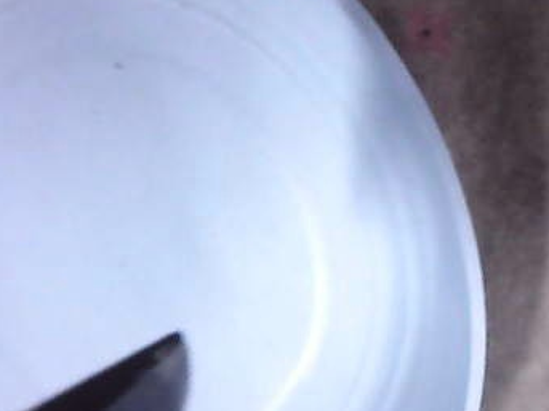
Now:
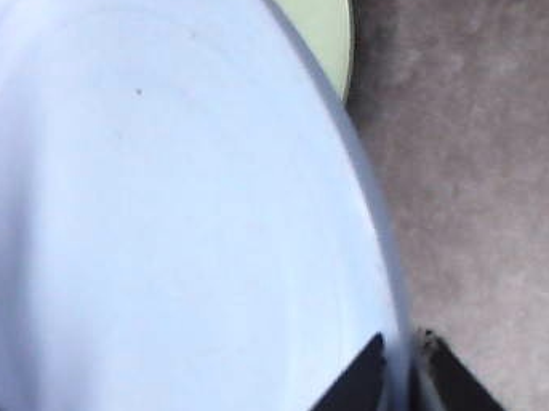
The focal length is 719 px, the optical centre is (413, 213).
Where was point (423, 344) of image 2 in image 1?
on the gripper
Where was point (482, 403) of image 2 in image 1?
on the gripper
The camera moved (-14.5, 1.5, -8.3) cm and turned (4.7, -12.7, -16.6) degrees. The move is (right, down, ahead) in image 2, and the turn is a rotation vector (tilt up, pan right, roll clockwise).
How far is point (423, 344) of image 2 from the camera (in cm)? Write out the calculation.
Same point in image 1: it moves with the camera, so can't triangulate
Depth by eye ~ 12.5 cm
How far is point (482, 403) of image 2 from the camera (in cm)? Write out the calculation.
Same point in image 1: it moves with the camera, so can't triangulate
Depth by eye ~ 10.3 cm
